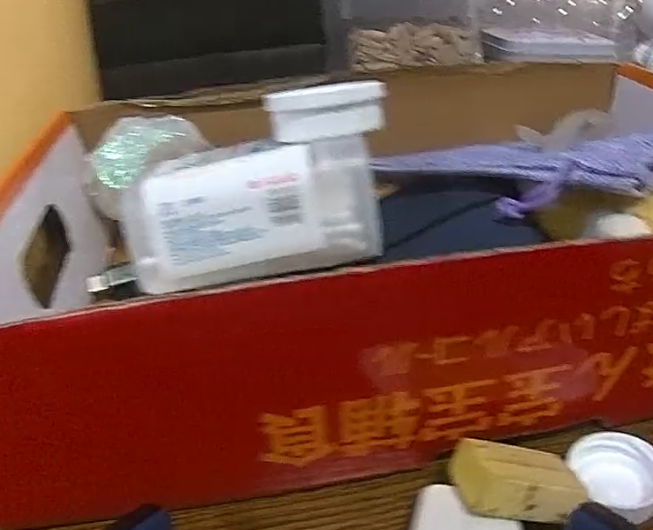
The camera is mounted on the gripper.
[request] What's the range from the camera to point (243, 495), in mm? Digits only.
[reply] 173
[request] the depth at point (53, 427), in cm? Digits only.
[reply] 15.1
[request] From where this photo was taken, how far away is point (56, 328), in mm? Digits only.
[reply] 137
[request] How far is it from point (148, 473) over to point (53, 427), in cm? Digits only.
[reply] 2.9
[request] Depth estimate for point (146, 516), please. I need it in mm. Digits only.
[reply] 122
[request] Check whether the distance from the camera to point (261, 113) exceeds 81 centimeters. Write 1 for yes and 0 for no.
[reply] 0
